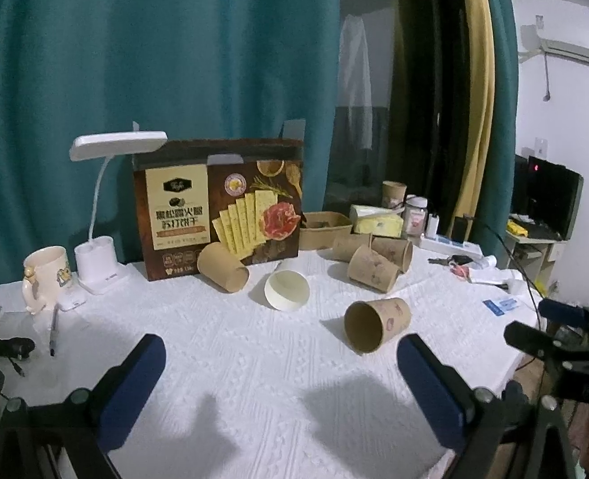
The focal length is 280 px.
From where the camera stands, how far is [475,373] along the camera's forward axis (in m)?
0.300

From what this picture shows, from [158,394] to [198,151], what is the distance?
379mm

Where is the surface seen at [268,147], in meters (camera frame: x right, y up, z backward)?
(-0.048, 0.173, -0.497)

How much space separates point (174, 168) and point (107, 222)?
0.753 ft

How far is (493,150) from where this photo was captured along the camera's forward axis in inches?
35.89

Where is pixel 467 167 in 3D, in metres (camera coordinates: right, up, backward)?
(0.720, 0.309, -0.953)

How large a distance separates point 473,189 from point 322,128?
0.803 m

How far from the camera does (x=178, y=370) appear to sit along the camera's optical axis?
0.290m

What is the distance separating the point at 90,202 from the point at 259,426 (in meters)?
0.525

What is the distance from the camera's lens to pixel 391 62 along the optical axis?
3.836ft

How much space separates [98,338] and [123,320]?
2.13 inches

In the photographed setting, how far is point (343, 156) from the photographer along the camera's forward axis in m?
1.482

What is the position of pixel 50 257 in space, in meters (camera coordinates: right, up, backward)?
(-0.474, -0.026, -0.378)

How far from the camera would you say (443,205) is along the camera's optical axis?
115.1 centimetres

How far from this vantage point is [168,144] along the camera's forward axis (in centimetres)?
41.0

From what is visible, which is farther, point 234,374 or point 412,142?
point 412,142

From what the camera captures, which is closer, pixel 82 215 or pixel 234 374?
pixel 234 374

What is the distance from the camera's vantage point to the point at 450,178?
1095 mm

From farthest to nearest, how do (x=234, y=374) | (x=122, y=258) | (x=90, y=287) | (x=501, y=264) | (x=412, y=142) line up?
(x=412, y=142), (x=501, y=264), (x=122, y=258), (x=90, y=287), (x=234, y=374)

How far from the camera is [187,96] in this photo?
1.582ft

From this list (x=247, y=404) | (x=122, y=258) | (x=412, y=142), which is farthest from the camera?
(x=412, y=142)

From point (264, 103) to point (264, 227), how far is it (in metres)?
0.291

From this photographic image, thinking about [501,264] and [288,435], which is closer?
[288,435]
